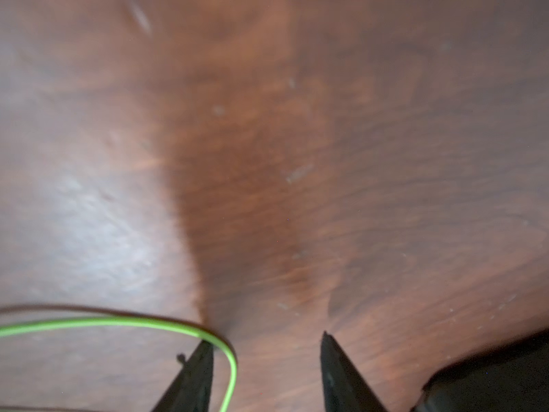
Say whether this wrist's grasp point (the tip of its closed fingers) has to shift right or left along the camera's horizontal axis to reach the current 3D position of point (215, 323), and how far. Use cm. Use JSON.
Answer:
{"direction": "left", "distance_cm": 2.1}

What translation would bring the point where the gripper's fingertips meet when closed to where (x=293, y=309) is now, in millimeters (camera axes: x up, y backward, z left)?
(13, 0, -10)

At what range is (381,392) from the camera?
18.2 centimetres

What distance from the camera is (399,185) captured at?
0.240 ft

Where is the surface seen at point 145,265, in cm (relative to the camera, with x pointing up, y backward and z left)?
(-1.6, -6.5, 3.7)

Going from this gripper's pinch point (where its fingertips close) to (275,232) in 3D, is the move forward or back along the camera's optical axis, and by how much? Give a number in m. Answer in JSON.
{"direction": "back", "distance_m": 0.023}

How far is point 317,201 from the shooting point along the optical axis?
0.07 m

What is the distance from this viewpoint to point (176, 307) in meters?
0.08

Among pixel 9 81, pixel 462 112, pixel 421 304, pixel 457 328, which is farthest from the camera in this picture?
pixel 457 328

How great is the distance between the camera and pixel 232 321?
8.8cm

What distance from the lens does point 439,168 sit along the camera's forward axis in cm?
7.3

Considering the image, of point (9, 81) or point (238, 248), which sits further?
point (238, 248)

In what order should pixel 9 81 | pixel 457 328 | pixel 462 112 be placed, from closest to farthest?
1. pixel 9 81
2. pixel 462 112
3. pixel 457 328

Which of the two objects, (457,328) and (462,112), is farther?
(457,328)

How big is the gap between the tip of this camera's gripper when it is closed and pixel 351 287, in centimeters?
4.0

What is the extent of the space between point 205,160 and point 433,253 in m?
0.10

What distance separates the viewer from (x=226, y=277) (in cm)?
7.5

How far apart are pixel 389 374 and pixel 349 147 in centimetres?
17.5

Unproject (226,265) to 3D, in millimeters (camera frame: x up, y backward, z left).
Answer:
(-18, -73, 15)

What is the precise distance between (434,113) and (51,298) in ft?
0.38

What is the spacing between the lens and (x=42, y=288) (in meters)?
0.06

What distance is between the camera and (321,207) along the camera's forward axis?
7.0cm

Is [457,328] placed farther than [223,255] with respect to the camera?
Yes

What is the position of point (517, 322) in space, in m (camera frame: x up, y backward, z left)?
(-0.079, -0.170, -0.177)

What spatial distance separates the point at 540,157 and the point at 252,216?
101 millimetres

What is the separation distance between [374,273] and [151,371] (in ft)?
0.33

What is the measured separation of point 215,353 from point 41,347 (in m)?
0.06
